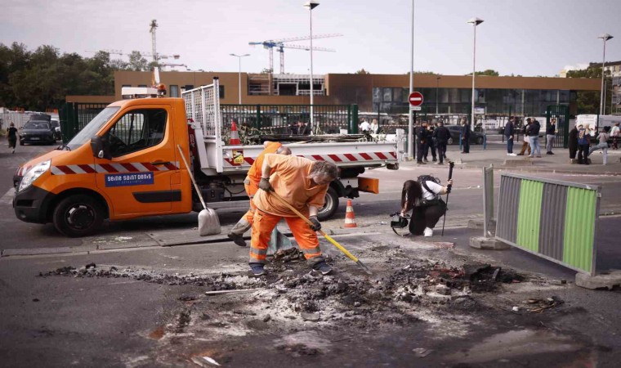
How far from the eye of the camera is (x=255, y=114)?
41.7ft

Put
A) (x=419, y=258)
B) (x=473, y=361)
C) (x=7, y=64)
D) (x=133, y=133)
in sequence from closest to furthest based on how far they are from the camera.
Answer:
(x=473, y=361) < (x=419, y=258) < (x=133, y=133) < (x=7, y=64)

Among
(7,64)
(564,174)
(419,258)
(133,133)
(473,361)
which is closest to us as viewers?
(473,361)

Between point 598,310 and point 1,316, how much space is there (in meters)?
5.62

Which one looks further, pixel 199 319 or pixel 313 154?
pixel 313 154

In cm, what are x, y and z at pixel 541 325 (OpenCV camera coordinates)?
(207, 126, 539)

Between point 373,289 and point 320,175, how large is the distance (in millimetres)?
1374

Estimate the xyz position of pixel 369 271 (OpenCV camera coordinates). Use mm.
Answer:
(701, 1030, 7117)

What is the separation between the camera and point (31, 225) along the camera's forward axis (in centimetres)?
1073

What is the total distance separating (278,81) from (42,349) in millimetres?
71169

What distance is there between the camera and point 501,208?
8141 millimetres

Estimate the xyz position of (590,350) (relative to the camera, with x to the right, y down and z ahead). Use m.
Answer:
(2.23, 1.33, 4.80)

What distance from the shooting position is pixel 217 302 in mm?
6020

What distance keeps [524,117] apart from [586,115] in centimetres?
1970

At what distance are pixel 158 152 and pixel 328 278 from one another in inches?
173

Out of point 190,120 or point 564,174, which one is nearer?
point 190,120

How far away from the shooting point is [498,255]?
8172 millimetres

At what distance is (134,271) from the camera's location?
288 inches

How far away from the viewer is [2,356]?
4.59m

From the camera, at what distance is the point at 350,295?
6.12 meters

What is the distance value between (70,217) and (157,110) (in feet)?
7.17

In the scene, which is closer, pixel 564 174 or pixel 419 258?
pixel 419 258

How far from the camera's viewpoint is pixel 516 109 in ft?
235
